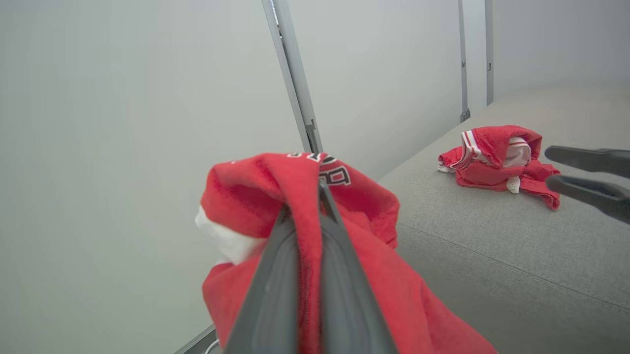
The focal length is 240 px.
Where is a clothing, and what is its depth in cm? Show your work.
Location: (495, 163)
Edge pixels: (496, 191), (513, 125)
Span in pixels = sqrt((513 - 496)**2 + (191 - 125)**2) = 68 px
True span ~ 11.6 cm
Depth = focal length * true span / span in pixels = 240 * 11.6 / 68 = 40.9 cm
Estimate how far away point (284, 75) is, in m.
0.689
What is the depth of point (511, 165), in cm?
40.5
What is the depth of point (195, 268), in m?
0.619
